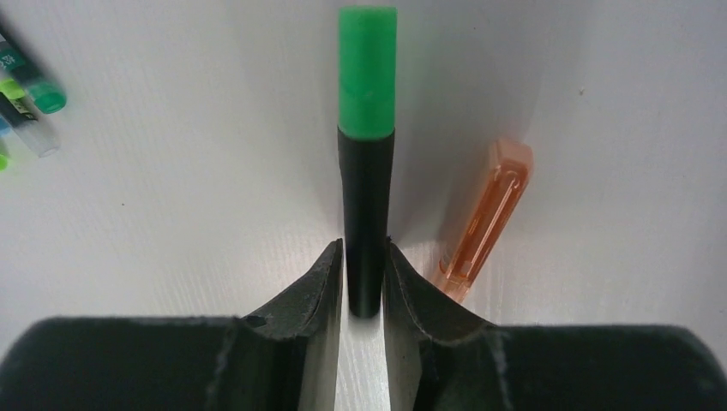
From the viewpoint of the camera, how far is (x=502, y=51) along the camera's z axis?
0.114 metres

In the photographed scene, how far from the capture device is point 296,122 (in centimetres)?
14.0

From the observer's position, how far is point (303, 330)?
0.211 feet

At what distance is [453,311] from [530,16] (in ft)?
0.292

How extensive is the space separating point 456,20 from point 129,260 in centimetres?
19.5

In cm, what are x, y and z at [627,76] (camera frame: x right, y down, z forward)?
(7.8, -3.9, 10.9)

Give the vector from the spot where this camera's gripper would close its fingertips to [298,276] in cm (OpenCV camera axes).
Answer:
(-3.0, 1.6, 2.4)

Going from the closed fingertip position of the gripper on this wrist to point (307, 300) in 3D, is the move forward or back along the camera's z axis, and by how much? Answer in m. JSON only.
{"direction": "back", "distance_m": 0.064}

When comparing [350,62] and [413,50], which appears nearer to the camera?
[350,62]

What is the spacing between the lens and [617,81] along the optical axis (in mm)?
111

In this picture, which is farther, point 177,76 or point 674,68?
point 177,76

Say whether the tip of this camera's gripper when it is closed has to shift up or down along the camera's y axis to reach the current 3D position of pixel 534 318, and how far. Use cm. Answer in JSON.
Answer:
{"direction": "down", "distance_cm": 3.0}

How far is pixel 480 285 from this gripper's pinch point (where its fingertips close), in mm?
51

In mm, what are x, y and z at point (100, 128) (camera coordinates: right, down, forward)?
(-118, -34, 162)

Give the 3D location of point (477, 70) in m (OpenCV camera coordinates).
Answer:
(0.035, -0.043, 0.118)

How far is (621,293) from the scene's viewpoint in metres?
0.140

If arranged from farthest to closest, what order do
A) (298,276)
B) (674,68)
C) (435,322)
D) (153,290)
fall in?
(153,290) > (298,276) > (674,68) > (435,322)

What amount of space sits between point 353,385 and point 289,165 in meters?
0.125

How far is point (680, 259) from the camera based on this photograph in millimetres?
129

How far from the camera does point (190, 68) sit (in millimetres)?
140

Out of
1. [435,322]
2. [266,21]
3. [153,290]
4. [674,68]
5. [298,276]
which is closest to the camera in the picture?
[435,322]

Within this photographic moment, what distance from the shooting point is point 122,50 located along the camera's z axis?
0.143 meters

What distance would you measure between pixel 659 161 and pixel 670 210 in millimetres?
19

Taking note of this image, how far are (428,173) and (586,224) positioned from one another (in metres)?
0.059

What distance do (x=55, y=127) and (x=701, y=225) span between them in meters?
0.263

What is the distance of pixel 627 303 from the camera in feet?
0.463

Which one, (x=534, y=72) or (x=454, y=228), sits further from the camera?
(x=454, y=228)
